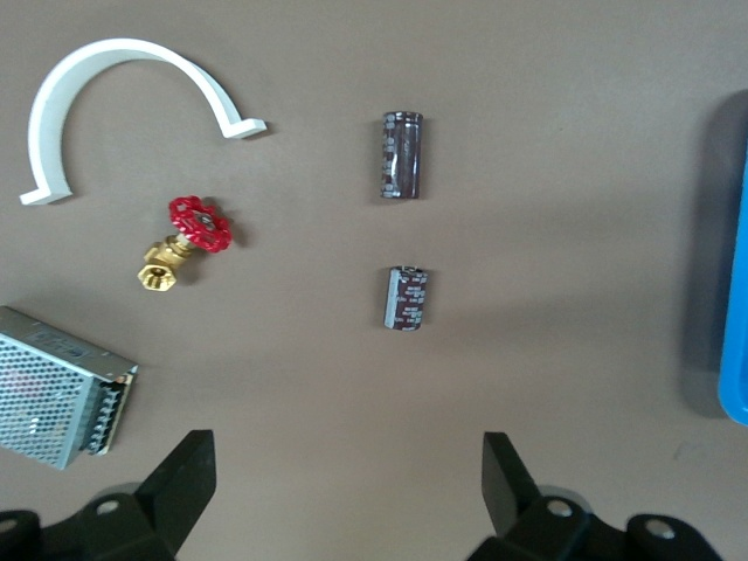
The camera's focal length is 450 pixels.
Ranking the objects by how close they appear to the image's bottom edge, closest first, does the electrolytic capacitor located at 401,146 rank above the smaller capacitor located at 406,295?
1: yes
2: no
2
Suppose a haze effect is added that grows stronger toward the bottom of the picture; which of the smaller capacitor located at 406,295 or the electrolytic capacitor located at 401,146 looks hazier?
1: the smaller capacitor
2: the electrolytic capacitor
1
